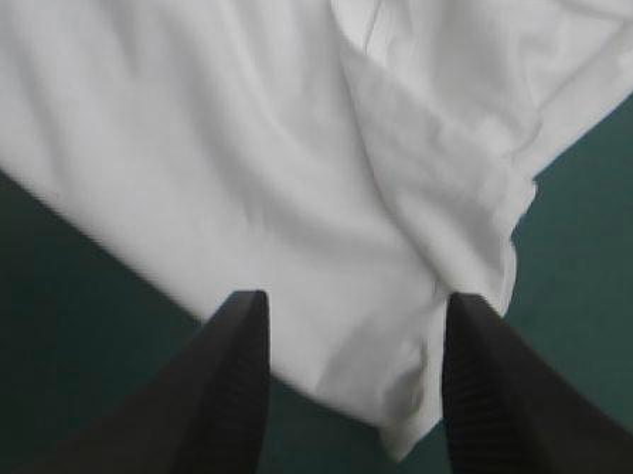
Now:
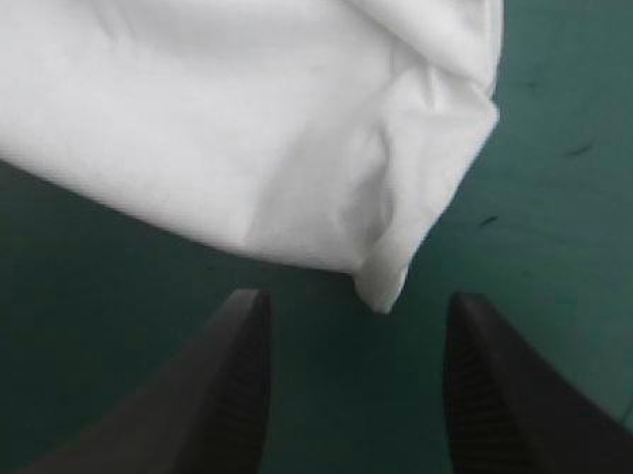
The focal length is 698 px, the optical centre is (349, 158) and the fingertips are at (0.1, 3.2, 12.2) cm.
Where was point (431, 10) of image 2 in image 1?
[468, 269]
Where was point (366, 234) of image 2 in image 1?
[396, 409]
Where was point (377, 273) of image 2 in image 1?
[400, 437]
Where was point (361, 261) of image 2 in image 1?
[389, 424]
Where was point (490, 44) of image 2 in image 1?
[502, 304]
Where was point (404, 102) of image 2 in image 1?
[440, 326]
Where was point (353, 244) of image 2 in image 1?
[386, 412]
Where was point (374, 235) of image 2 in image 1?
[404, 414]
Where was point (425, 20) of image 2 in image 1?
[464, 278]
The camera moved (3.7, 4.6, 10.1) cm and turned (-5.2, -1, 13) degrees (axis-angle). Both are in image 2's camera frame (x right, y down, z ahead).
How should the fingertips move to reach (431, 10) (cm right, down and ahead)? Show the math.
In image 1: (468, 269)
Lens distortion: small
Corrected for the turn = (468, 269) rotated by (5.2, 1, -13) degrees = (494, 175)
Shift in y = 175 - 10 = 165 px
Pixels from centre = 175 - 158 = 17 px
Depth = (focal length × move down - pixels from centre × move ahead) / shift = (698 × 4.6 - 17 × 10.1) / 165 = (3210.8 - 171.7) / 165 = 3039.1 / 165 = 18.4 cm
Right of the camera = (x - centre x) × depth / focal length = (431 - 349) × 18.4 / 698 = 2.2 cm
Down from the camera = (y - centre y) × depth / focal length = (10 - 158) × 18.4 / 698 = -3.9 cm
Offset = (right, down, depth) - fingertips = (2.2, -3.9, 18.4) - (0.1, 3.2, 12.2) = (2.1, -7.1, 6.2) cm
Between the fingers? no
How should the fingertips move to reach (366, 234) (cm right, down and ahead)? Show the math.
In image 1: (396, 409)
Lens distortion: small
Corrected for the turn = (396, 409) rotated by (5.2, 1, -13) degrees = (454, 323)
Shift in y = 323 - 234 = 89 px
Pixels from centre = 323 - 158 = 165 px
Depth = (focal length × move down - pixels from centre × move ahead) / shift = (698 × 4.6 - 165 × 10.1) / 89 = (3210.8 - 1666.5) / 89 = 1544.3 / 89 = 17.4 cm
Right of the camera = (x - centre x) × depth / focal length = (366 - 349) × 17.4 / 698 = 0.4 cm
Down from the camera = (y - centre y) × depth / focal length = (234 - 158) × 17.4 / 698 = 1.9 cm
Offset = (right, down, depth) - fingertips = (0.4, 1.9, 17.4) - (0.1, 3.2, 12.2) = (0.3, -1.3, 5.2) cm
Between the fingers? no
